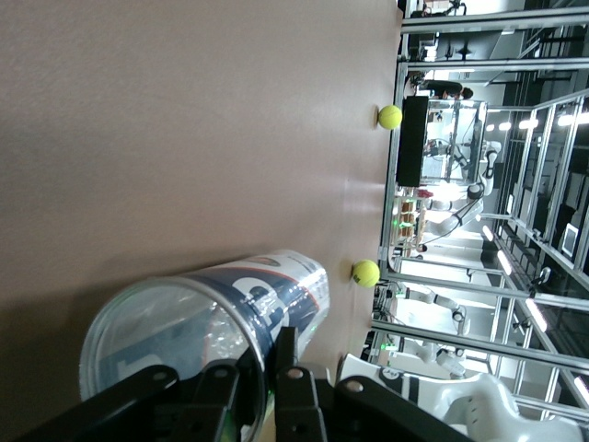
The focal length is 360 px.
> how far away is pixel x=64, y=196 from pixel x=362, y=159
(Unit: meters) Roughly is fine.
Roughly 0.75m in a straight line.
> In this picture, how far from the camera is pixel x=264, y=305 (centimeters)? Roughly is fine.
Maybe 16cm.
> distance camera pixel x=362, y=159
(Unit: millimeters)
Close to 841mm.
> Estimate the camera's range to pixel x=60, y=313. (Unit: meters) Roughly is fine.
0.15m, roughly.
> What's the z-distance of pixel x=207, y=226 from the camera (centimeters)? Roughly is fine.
It's roughly 24cm from the lens.
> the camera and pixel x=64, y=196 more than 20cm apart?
no
